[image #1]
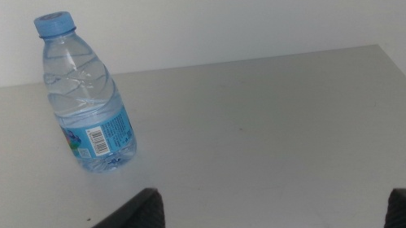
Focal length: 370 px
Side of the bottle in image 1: left.
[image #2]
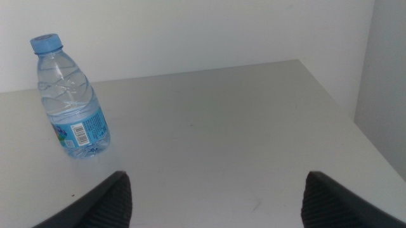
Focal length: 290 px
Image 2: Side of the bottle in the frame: left.
